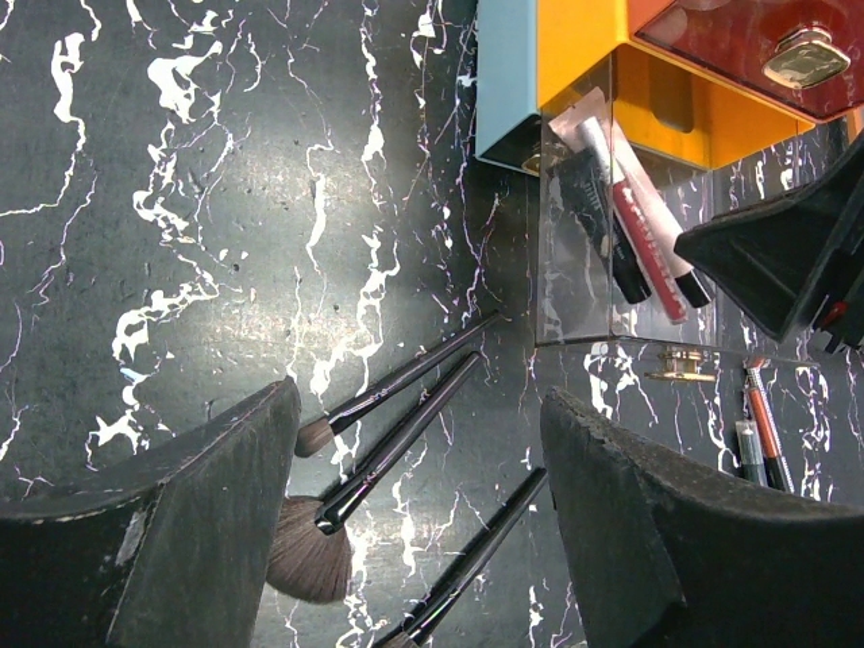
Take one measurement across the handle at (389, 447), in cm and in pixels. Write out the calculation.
True size ≈ 14.6 cm
Opposite edges: (319, 529), (470, 354)
Apparent size = √((470 − 319)² + (529 − 354)²) = 231 px
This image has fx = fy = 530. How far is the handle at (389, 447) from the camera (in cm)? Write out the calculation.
Distance = focal length × true size / apparent size = 530 × 14.6 / 231 = 33.5 cm
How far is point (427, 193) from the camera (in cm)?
37.1
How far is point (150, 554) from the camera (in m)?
0.071
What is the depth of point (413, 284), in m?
0.357
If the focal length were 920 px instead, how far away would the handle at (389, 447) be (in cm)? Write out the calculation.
Distance = focal length × true size / apparent size = 920 × 14.6 / 231 = 58.1 cm
